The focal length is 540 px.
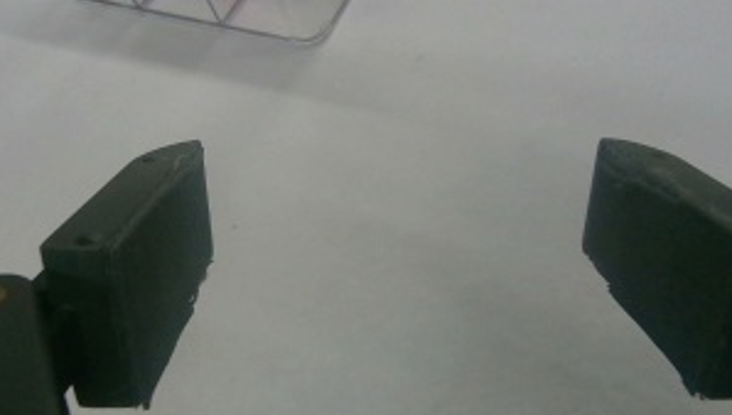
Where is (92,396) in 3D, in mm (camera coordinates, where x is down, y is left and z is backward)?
(25, 37, -72)

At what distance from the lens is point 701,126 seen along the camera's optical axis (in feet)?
0.51

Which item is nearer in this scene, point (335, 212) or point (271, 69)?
point (335, 212)

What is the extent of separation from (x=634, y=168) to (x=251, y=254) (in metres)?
0.11

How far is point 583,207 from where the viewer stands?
0.15 m

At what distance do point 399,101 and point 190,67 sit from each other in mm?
82

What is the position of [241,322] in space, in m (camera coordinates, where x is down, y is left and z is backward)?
(0.031, 0.034, -0.148)

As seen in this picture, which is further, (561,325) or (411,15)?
(411,15)

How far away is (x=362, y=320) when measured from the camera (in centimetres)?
14.3

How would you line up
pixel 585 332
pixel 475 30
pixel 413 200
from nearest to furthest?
pixel 585 332 → pixel 413 200 → pixel 475 30

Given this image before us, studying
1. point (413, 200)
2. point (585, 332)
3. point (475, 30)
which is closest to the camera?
point (585, 332)

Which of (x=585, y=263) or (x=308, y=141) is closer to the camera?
(x=585, y=263)

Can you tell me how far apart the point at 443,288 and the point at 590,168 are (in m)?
0.06

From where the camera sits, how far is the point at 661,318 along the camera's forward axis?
8.3 centimetres

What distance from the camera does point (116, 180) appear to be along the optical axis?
0.277ft

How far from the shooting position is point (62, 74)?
0.21m

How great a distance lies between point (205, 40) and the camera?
0.20m

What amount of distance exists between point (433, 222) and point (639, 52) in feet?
0.29

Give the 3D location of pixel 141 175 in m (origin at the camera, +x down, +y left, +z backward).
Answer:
(-0.005, 0.037, -0.086)

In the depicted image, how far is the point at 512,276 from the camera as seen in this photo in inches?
5.62

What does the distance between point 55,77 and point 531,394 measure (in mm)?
203

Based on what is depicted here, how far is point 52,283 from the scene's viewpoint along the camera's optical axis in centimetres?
6.8

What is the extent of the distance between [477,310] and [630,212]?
0.06 m
